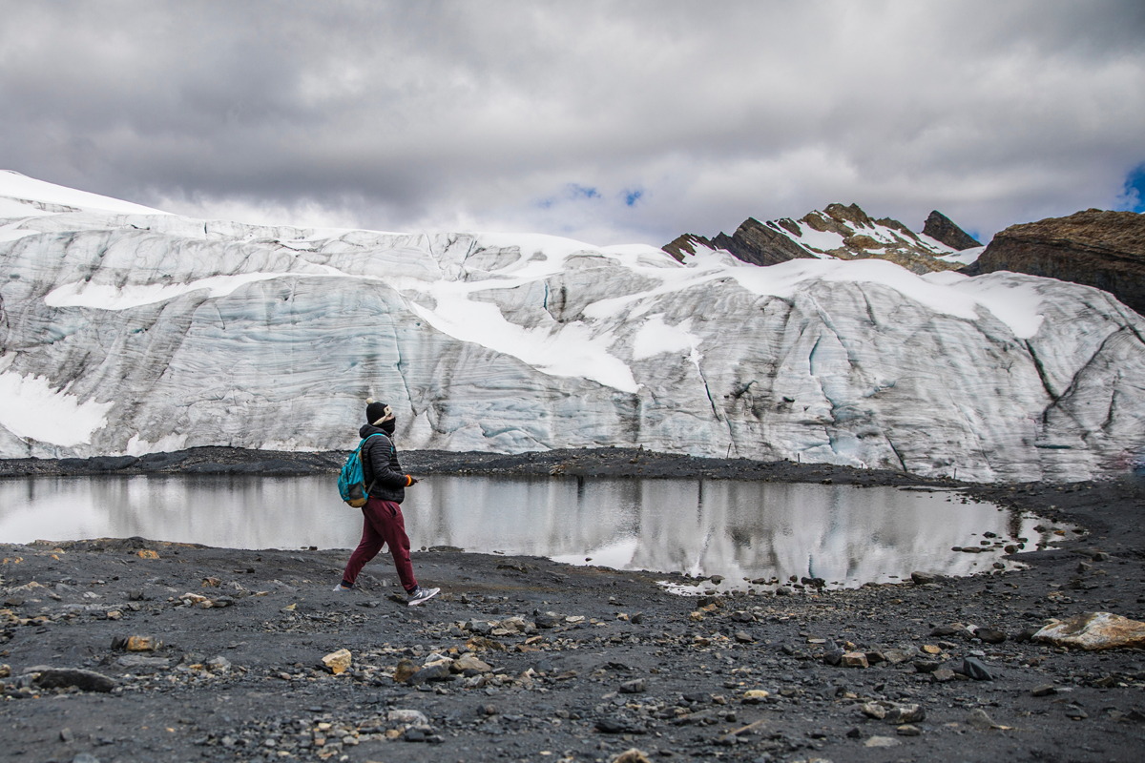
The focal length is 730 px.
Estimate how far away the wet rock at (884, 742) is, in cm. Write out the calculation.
Opposite edges: (864, 743), (901, 743)
Actual span ≈ 16.6 cm
Span in pixels = 901 − 864 = 37 px
Distance = focal length × actual span / span in pixels = 730 × 16.6 / 37 = 327.5 cm
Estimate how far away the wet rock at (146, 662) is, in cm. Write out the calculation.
Opposite edges: (116, 661), (170, 662)
Actual span ≈ 31.8 cm
Span in pixels = √((170 − 116)² + (662 − 661)²) = 54 px
Distance = focal length × actual span / span in pixels = 730 × 31.8 / 54 = 429.9 cm
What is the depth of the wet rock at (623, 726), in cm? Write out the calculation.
Opposite edges: (595, 727), (646, 728)
Actual span ≈ 24.6 cm
Span in pixels = √((646 − 595)² + (728 − 727)²) = 51 px
Distance = focal length × actual span / span in pixels = 730 × 24.6 / 51 = 352.1 cm
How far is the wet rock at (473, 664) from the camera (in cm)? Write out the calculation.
Opposite edges: (453, 661), (491, 671)
Actual span ≈ 24.3 cm
Span in pixels = √((491 − 453)² + (671 − 661)²) = 39 px
Distance = focal length × actual span / span in pixels = 730 × 24.3 / 39 = 454.8 cm
